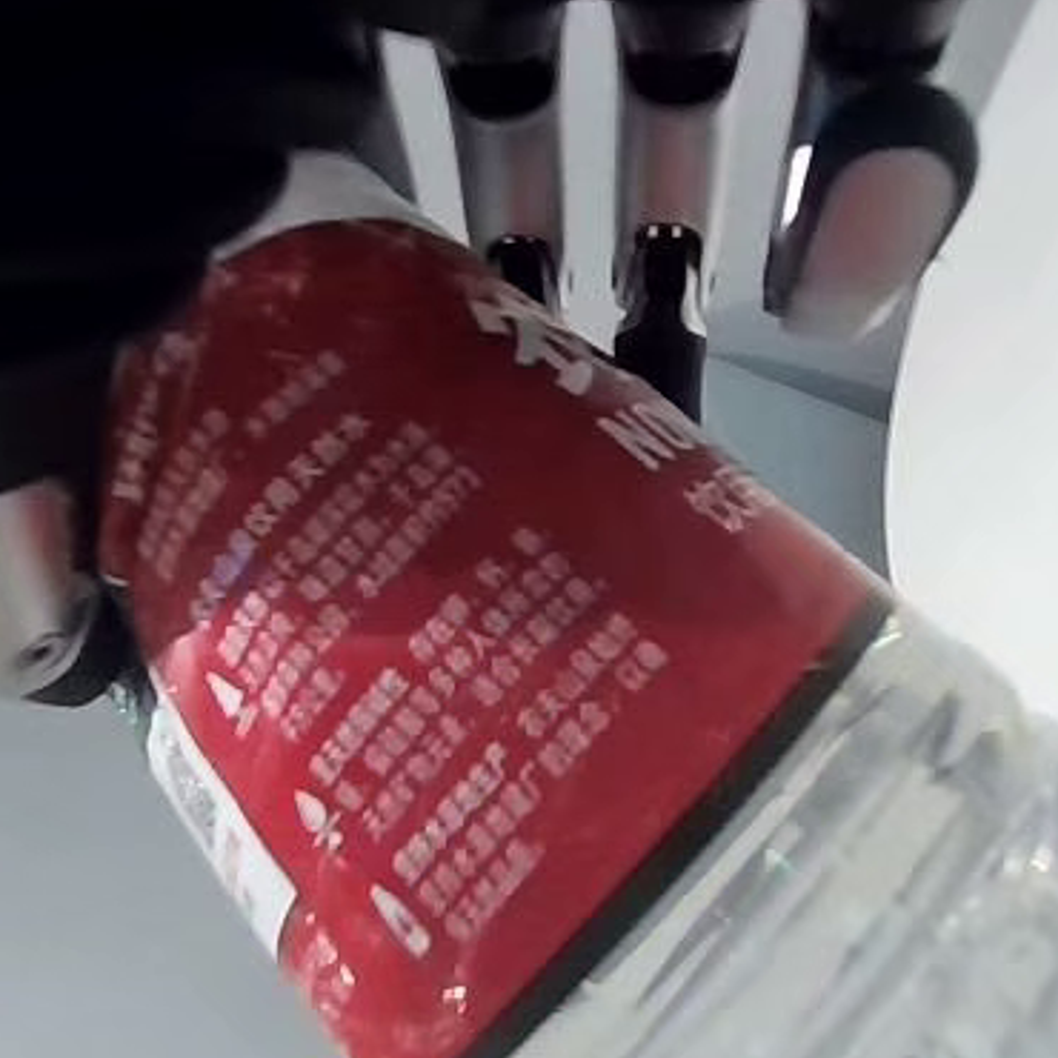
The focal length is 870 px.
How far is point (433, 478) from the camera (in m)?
0.07
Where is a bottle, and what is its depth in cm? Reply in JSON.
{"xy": [633, 833], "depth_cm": 6.0}
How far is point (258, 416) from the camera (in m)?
0.07
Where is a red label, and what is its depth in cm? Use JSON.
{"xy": [467, 610], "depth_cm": 6.7}
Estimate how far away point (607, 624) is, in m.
0.07
